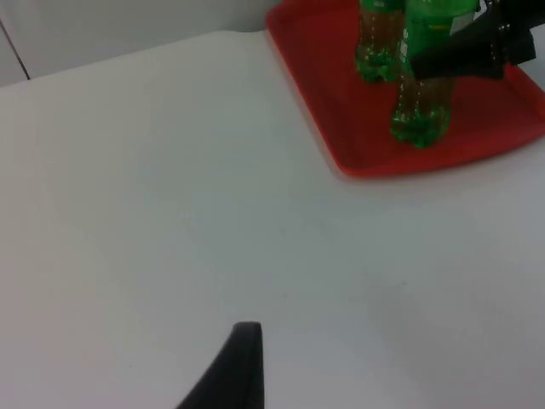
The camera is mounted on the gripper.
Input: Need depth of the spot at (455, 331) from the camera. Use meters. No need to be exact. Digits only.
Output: 0.43
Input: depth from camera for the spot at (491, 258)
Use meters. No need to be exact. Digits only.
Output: 0.47
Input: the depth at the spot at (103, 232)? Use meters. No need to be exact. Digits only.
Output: 0.52
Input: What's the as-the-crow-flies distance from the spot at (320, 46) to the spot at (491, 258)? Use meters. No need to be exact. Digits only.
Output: 0.38
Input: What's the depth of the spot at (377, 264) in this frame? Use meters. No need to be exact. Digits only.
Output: 0.48
